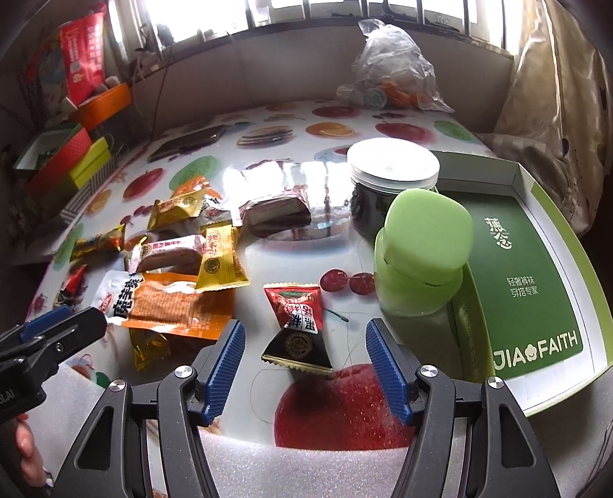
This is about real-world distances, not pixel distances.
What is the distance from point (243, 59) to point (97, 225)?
19.96 inches

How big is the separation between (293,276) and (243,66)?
591mm

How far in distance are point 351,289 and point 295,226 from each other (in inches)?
3.06

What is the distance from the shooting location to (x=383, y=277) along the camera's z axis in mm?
128

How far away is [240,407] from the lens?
0.385ft

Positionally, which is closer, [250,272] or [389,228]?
[389,228]

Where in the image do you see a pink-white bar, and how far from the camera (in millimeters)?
(170, 252), 179 millimeters

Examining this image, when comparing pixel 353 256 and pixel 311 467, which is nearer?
pixel 311 467

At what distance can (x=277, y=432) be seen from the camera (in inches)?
4.18

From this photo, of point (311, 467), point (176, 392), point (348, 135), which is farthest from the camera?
point (348, 135)

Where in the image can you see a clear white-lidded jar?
(391, 170)

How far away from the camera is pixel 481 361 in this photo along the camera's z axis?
0.09 meters

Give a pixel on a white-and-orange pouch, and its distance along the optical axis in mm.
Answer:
(174, 304), 147 mm

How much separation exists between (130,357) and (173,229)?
0.14 metres

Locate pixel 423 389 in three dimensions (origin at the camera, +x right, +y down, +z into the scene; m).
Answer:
(0.040, 0.048, 0.066)

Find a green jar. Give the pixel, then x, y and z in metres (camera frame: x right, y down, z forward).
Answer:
[422, 249], at (0.054, 0.000, 0.103)

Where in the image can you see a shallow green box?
(520, 288)

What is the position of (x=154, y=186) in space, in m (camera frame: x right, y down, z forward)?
(-0.234, -0.099, 0.314)

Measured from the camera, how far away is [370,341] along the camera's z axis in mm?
108

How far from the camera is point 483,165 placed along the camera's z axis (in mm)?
210

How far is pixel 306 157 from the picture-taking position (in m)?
0.29

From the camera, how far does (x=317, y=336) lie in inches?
4.89
